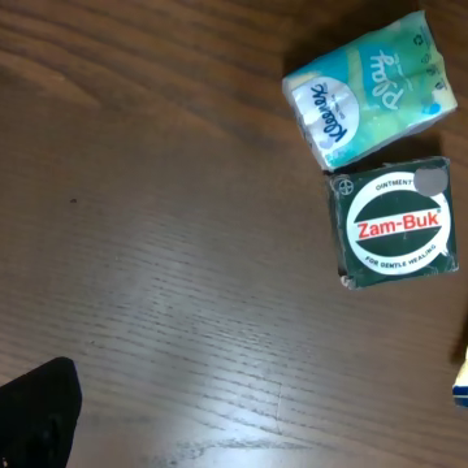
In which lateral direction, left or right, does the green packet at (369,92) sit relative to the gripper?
right

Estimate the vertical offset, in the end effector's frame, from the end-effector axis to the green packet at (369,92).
4.4 cm up

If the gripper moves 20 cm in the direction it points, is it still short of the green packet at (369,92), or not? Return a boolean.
false

